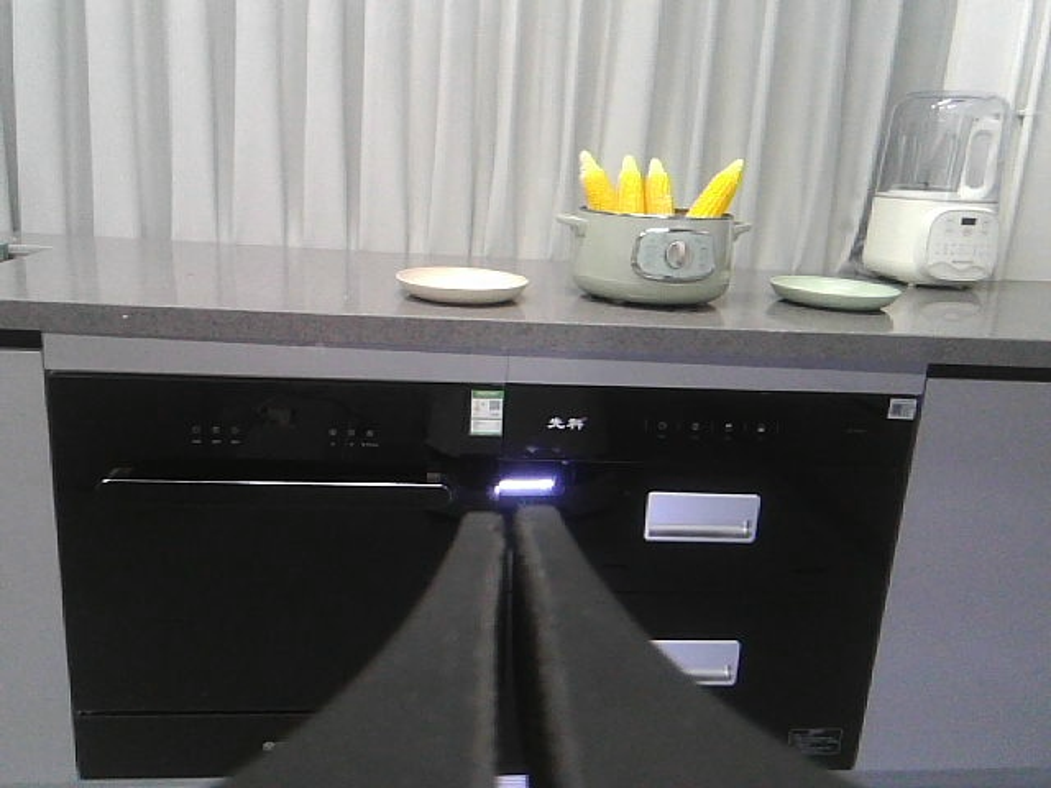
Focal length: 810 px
Carrying the pot located at (x=633, y=258) to the white blender means a horizontal move to the right in the frame.
The horizontal direction the white blender must move in the image to reach the corn is left.
Carrying the cream plate located at (x=450, y=291) to the pot located at (x=633, y=258) means a horizontal move to the right in the frame.
